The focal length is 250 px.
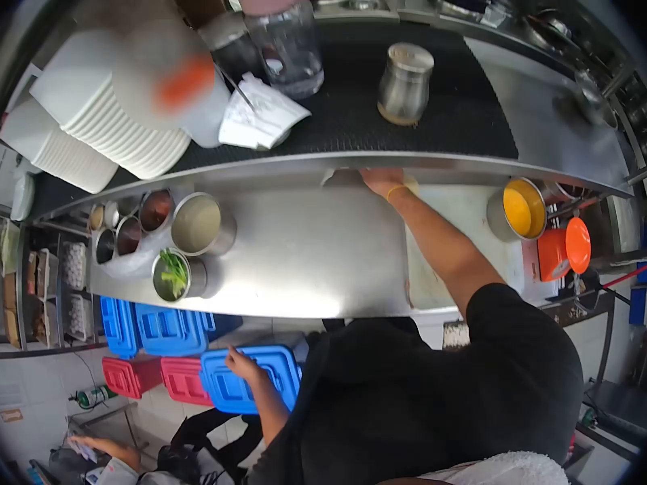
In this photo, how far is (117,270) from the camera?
65.1 centimetres

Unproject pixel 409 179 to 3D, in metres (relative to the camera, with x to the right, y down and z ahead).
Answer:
(0.234, -0.173, 0.635)

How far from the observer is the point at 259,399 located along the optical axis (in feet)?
1.67

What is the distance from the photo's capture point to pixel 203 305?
27.15 inches

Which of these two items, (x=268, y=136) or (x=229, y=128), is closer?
(x=268, y=136)

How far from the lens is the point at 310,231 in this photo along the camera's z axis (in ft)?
2.29

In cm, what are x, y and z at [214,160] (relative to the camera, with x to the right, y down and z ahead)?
(-14.5, -11.1, 29.8)

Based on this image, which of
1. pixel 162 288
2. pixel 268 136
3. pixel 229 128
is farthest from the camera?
pixel 162 288

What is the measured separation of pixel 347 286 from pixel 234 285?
13.16 inches

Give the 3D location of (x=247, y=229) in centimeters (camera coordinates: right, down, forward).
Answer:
(-22.8, -3.9, 72.4)

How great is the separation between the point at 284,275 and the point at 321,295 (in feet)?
0.40

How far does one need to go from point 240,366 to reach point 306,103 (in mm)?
607

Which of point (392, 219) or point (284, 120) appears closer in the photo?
point (284, 120)

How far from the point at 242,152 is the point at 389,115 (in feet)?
0.62

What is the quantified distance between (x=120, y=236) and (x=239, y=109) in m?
0.75

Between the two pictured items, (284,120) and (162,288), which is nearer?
(284,120)

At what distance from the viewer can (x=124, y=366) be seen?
3.589ft

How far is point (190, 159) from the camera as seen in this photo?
0.30m

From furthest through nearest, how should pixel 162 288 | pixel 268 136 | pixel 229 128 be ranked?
pixel 162 288 → pixel 229 128 → pixel 268 136

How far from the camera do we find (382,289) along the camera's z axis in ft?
2.13

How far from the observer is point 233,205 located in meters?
0.73

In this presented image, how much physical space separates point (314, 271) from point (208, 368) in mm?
722

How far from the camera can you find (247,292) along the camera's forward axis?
69.1 cm
